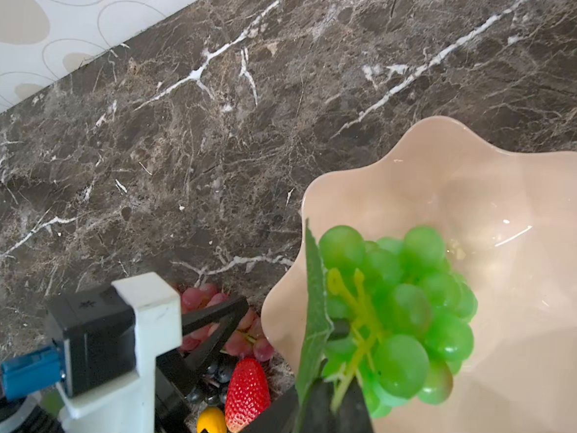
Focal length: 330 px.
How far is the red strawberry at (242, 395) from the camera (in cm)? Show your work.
True size ~ 3.6 cm
Endpoints: (227, 395), (270, 395)
Apparent size = 270 - 227 = 43 px
Depth = focal length * true size / apparent size = 330 * 3.6 / 43 = 27.6 cm
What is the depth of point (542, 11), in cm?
27.2
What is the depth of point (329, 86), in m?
0.331
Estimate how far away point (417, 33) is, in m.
0.308
